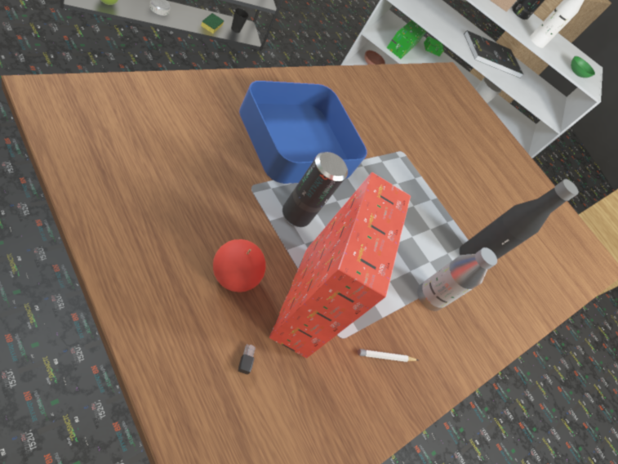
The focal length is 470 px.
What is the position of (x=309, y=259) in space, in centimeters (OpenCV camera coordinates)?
(0.0, 4.0, 68.3)

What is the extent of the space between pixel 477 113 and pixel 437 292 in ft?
2.249

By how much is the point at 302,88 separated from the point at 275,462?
64.8cm

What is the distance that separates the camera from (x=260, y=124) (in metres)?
0.800

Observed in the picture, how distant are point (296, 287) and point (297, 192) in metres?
0.154

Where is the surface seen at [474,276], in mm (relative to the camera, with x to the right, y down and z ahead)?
(252, 68, 721)

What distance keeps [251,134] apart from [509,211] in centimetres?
46.9

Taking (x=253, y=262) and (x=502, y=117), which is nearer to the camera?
(x=253, y=262)

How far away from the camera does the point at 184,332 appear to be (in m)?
0.597

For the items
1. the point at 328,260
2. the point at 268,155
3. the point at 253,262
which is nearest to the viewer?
the point at 328,260

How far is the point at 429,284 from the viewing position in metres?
0.784

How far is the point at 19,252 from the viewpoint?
1277 mm

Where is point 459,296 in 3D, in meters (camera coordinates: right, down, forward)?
(0.241, 0.103, 0.760)

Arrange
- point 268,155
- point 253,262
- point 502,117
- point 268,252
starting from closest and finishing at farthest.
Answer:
point 253,262, point 268,252, point 268,155, point 502,117

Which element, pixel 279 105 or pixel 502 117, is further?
pixel 502 117

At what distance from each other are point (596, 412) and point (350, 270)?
1.938 metres

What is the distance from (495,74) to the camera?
5.622ft

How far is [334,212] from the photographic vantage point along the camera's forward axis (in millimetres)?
826

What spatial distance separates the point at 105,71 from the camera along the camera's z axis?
176.2 cm

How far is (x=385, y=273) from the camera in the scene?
520mm

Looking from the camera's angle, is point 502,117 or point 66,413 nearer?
point 66,413

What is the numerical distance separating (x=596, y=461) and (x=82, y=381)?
1822 mm

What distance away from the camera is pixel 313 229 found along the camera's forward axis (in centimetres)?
78.4
